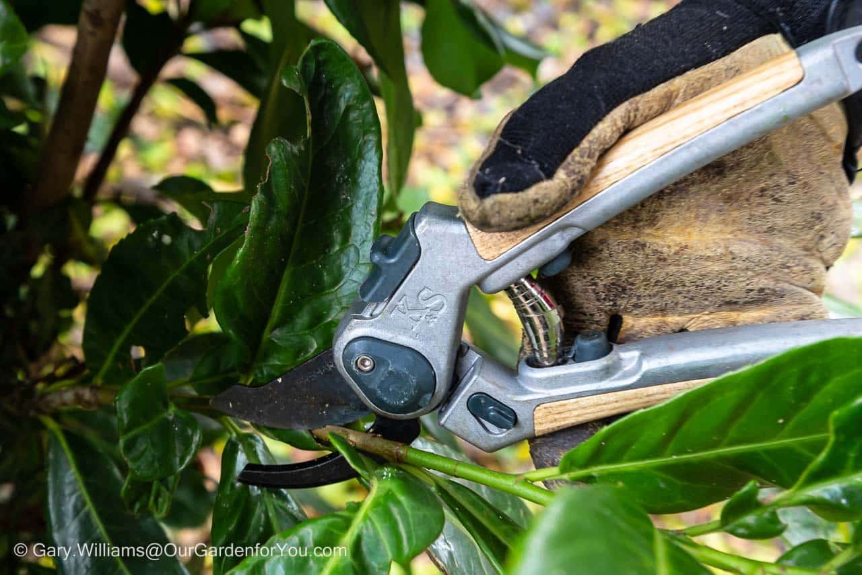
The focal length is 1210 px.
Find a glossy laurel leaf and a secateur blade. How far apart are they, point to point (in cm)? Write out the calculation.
Glossy laurel leaf: pixel (308, 224), depth ≈ 33.5 cm
Secateur blade: pixel (325, 463), depth ≈ 33.8 cm
Gap in the image plane ≈ 6.7 cm
Depth gap = 33.8 - 33.5 = 0.3 cm
Distance = √(gap in the image plane² + depth gap²) = √(6.7² + 0.3²) = 6.7 cm
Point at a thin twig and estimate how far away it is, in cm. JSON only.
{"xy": [439, 464], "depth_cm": 31.6}
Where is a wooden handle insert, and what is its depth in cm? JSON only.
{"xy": [664, 140], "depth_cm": 29.3}
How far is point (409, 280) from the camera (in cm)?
31.0
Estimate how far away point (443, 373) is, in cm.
32.1
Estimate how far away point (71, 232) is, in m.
0.43
